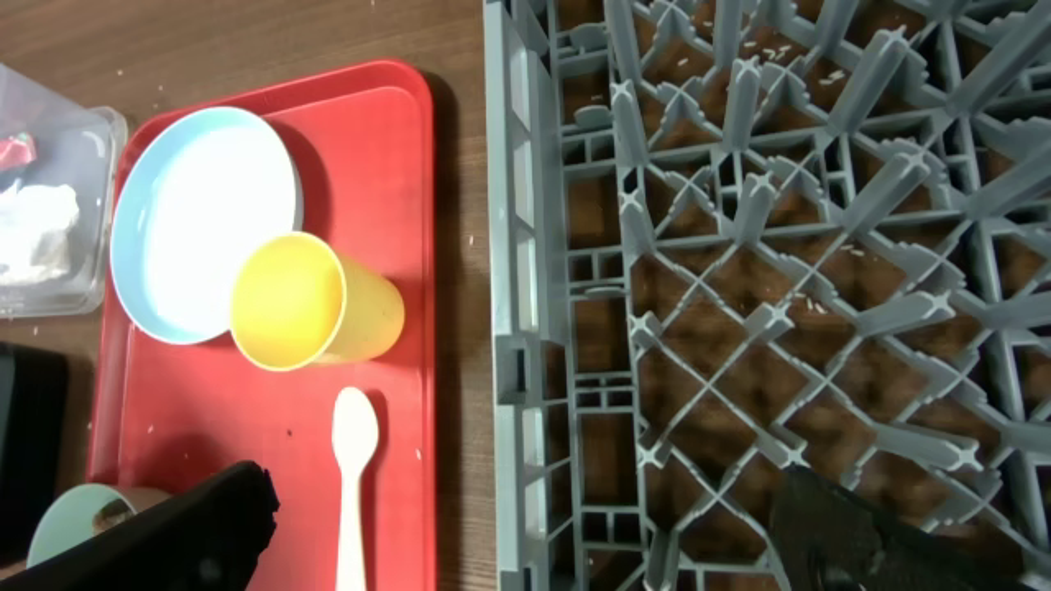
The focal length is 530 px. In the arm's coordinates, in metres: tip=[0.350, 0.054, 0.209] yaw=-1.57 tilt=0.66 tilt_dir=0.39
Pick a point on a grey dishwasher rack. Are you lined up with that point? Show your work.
Grey dishwasher rack: at (772, 247)
Where the gripper would land if lowered straight down: (630, 421)
Offset right in the image ≈ 0.078 m
Offset up in the image ≈ 0.093 m
Image right, in the arm's axes = (cos(yaw), sin(yaw)) = (cos(-1.57), sin(-1.57)) = (0.001, -1.000)
Image up, in the arm's axes = (-sin(yaw), cos(yaw)) = (1.000, 0.001)
Move = offset right · image right + offset up · image up = 0.078 · (0.001, -1.000) + 0.093 · (1.000, 0.001) = (0.093, -0.078) m
Target = tip + move = (0.350, 0.054) + (0.093, -0.078) = (0.443, -0.024) m
Length of the move = √(0.093² + (-0.078)²) = 0.121 m
Lined up (within 0.02 m)? 0.121 ≥ 0.02, so no
